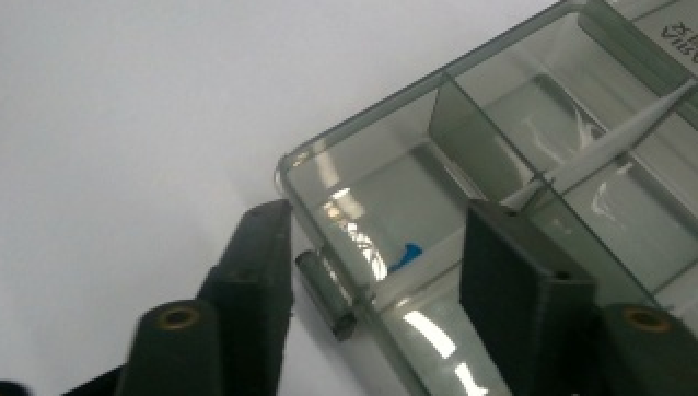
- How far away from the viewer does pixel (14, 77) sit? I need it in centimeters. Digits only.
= 20.9
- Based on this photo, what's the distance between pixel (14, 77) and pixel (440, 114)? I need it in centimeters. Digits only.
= 18.7
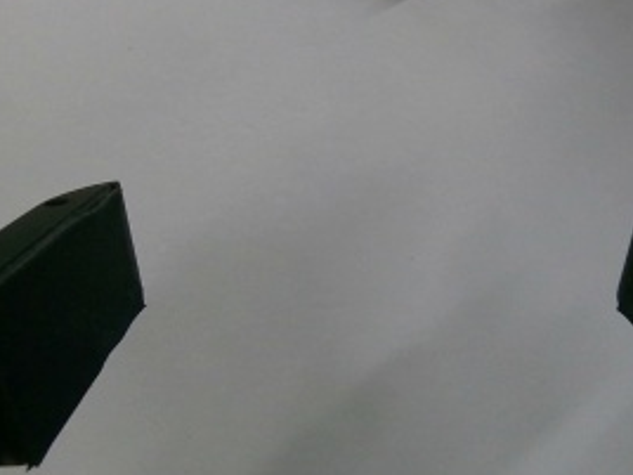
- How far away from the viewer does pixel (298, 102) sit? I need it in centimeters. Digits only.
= 22.6
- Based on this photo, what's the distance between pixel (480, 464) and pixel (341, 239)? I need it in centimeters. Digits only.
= 8.6
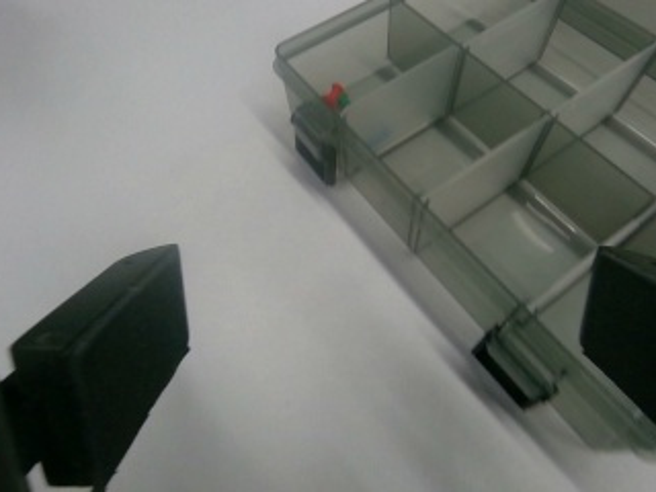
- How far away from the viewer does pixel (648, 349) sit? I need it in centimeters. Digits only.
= 7.4
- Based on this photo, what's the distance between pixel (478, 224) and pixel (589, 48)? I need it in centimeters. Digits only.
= 13.1
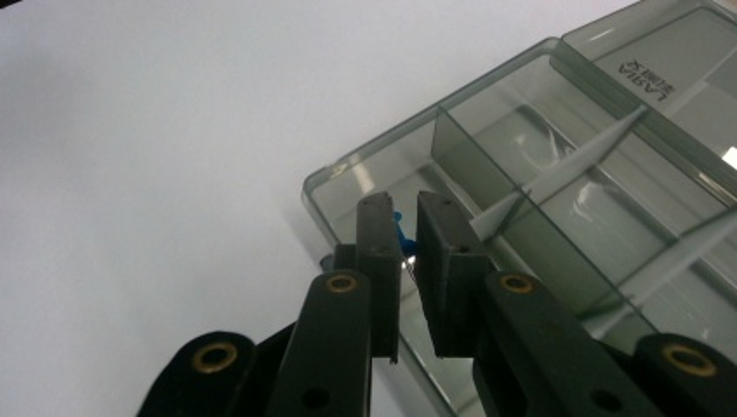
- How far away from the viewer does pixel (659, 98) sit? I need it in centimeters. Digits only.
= 17.3
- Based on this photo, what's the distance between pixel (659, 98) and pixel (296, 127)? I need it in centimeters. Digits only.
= 17.5
